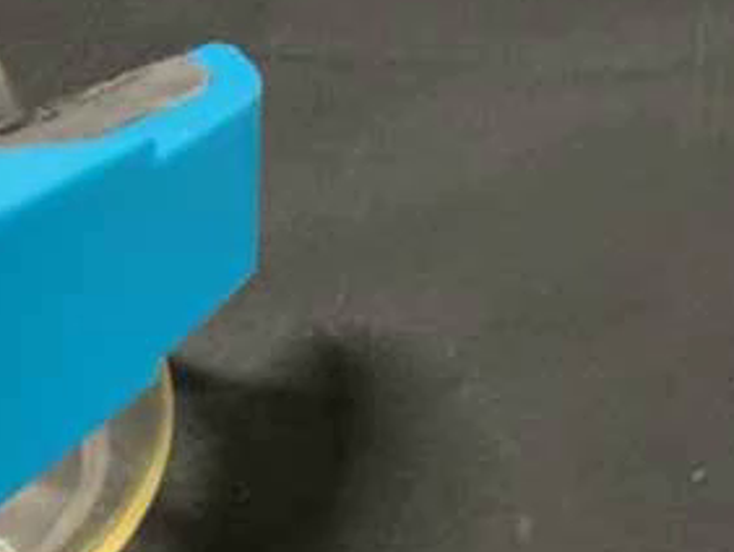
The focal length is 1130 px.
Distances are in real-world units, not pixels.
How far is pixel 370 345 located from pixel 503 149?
0.06m

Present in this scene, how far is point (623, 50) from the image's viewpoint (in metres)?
0.27

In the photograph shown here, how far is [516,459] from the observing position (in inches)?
7.58

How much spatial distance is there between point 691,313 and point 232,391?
8.3 centimetres

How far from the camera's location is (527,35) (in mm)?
268

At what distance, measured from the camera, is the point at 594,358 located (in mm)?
207

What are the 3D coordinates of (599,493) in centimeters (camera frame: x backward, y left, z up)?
(-18.9, -3.6, -3.5)

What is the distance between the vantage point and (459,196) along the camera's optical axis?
0.23m

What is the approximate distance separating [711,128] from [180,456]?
0.13m

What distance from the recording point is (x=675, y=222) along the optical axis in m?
0.23

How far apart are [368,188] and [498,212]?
1.01 inches

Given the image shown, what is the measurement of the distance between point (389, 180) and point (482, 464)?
68 mm

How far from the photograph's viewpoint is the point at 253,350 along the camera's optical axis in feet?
0.67

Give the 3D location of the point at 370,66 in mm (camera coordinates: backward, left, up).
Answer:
(-259, -1, 47)

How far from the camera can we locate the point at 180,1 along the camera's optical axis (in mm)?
275

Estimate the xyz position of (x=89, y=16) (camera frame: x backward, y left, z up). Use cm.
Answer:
(-27.0, 6.7, 6.3)

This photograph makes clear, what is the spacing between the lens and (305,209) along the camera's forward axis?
22.8 cm

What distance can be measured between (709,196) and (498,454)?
76 mm
